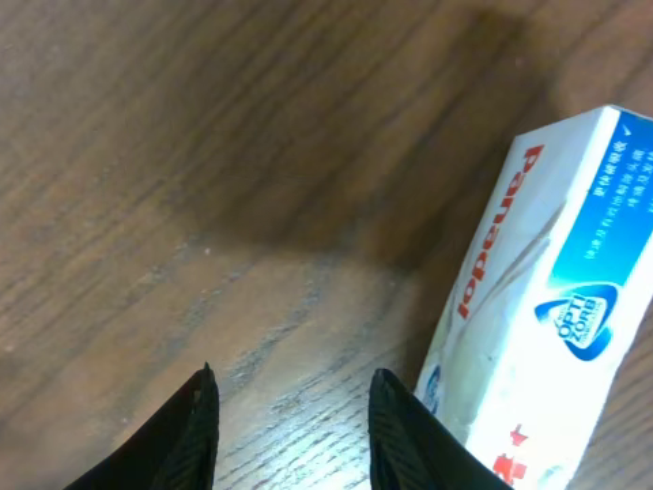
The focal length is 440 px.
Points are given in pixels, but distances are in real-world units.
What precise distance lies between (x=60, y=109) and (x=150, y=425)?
12.9 cm

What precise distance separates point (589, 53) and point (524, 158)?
4.5 centimetres

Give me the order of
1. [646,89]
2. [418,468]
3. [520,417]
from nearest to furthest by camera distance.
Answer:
1. [418,468]
2. [520,417]
3. [646,89]

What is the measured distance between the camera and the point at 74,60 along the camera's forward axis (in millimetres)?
146

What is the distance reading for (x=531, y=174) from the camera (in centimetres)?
11.4

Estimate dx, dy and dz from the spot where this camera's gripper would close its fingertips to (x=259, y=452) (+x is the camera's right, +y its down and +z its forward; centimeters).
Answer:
(-1.7, 3.9, 5.9)

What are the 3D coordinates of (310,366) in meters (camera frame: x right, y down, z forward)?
(-0.006, 0.041, 0.150)

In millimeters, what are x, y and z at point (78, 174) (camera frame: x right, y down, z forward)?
(-88, -25, 149)

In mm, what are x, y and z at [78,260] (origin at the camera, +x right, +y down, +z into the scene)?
(-89, 6, 152)

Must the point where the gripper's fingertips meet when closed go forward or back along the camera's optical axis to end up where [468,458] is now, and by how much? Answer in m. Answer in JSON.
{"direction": "back", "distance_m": 0.033}

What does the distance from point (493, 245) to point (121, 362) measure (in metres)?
0.130

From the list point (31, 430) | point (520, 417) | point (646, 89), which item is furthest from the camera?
point (31, 430)

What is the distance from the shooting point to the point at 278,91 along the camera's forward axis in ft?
0.471

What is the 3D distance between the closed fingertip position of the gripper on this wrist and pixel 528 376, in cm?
5.0

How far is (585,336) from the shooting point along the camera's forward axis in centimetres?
9.5

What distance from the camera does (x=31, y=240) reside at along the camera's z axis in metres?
0.152

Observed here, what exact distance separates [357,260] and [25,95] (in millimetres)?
130

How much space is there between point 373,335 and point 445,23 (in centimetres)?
10.1

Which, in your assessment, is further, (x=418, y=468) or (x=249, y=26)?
(x=249, y=26)

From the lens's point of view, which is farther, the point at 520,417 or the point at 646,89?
the point at 646,89

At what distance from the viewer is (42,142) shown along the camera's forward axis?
0.488ft

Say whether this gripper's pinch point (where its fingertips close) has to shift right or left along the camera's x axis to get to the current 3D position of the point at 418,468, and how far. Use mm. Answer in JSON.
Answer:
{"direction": "right", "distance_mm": 20}

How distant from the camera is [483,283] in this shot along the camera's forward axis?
0.386 feet

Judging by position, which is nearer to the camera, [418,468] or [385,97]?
[418,468]

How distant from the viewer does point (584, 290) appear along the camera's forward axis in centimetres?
9.3

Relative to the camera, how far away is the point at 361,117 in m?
0.143

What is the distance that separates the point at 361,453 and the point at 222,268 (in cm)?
7.9
